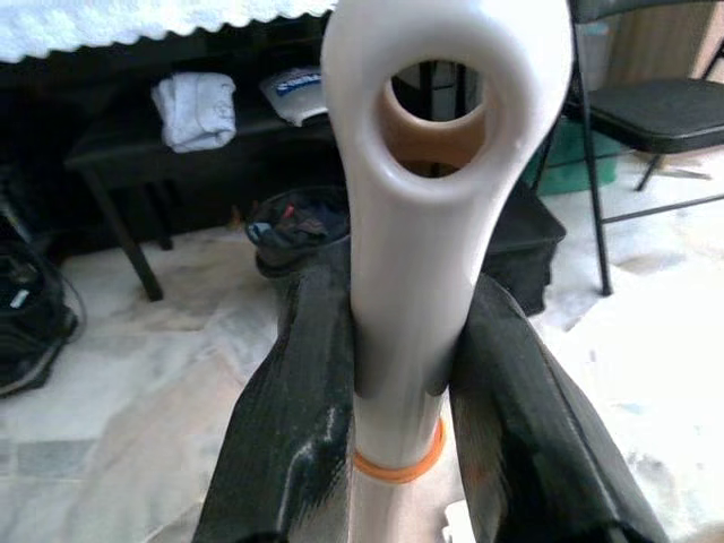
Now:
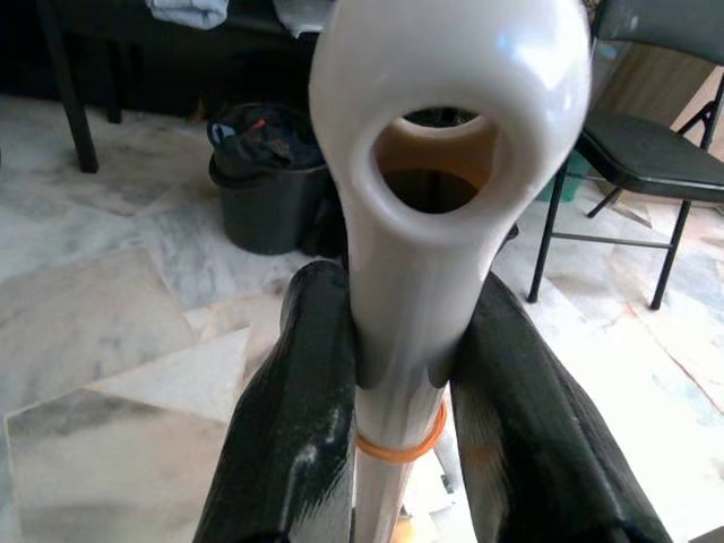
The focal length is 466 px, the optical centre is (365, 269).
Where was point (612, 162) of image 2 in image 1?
[638, 132]
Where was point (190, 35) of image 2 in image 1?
[211, 155]
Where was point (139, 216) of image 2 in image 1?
[208, 326]
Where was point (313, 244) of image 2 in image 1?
hidden
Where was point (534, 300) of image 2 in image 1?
[609, 292]
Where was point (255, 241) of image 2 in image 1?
hidden
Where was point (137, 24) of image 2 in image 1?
[164, 162]
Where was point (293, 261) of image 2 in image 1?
hidden
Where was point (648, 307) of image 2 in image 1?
out of view
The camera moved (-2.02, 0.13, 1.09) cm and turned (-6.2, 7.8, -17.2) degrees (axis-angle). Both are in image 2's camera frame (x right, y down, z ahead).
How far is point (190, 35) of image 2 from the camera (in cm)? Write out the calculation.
Same point in image 1: (211, 155)
Lens distortion: small
Without the rotation = (211, 155) rotated by (6.2, -7.8, 17.2) degrees = (183, 38)
Disparity in x = 183 - 190 = -7 px, too small to triangulate
Estimated depth ≈ 92.9 cm
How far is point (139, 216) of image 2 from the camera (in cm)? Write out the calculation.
Same point in image 1: (208, 326)
Lens distortion: small
Without the rotation = (208, 326) rotated by (6.2, -7.8, 17.2) degrees = (132, 216)
Disparity in x = 132 - 139 = -7 px, too small to triangulate
Estimated depth ≈ 109.8 cm
